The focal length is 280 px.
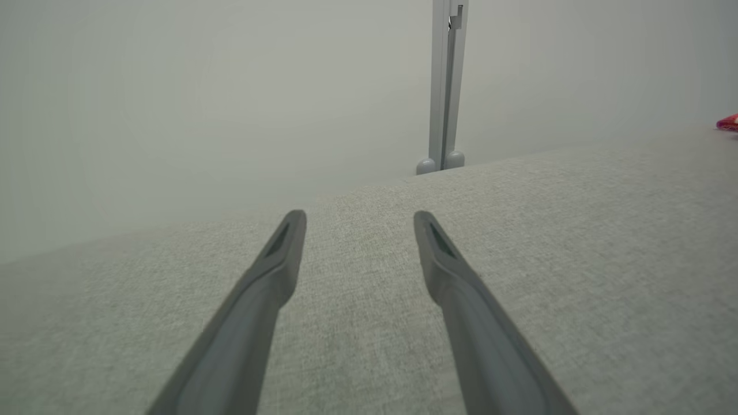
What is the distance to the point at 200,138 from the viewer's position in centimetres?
46.3

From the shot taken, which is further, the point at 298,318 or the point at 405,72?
the point at 405,72

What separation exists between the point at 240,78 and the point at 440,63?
1.087ft

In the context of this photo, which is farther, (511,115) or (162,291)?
(511,115)

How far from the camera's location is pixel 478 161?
0.614 m

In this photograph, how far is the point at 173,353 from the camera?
0.432 feet

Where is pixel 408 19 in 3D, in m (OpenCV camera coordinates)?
(0.065, -0.287, 0.436)

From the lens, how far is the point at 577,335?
112 millimetres

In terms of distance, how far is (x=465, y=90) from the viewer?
526mm

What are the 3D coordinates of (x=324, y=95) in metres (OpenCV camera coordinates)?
(-0.071, -0.178, 0.467)

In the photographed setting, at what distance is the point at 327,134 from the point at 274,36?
0.170 metres

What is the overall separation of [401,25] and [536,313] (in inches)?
17.93

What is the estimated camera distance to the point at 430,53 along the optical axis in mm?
470

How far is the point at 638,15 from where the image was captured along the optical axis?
51.3cm

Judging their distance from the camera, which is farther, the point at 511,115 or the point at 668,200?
the point at 511,115

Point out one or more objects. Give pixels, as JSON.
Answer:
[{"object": "garment", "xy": [728, 122]}]

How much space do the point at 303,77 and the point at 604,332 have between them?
0.465 meters

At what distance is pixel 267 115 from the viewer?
0.466 metres
